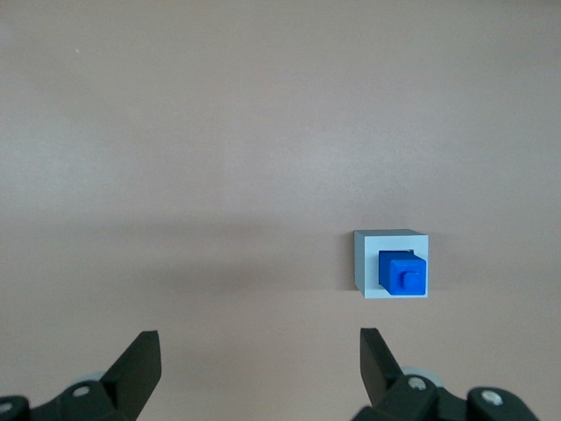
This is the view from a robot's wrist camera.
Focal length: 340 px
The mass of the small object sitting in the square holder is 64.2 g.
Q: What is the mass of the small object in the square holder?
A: 64.2 g
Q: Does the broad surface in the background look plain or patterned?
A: Plain, with soft reflections
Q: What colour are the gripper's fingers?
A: The gripper's fingers are black.
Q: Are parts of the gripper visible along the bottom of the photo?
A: Yes, on both sides
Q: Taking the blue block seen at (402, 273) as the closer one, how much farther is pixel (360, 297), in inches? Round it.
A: about 6 inches
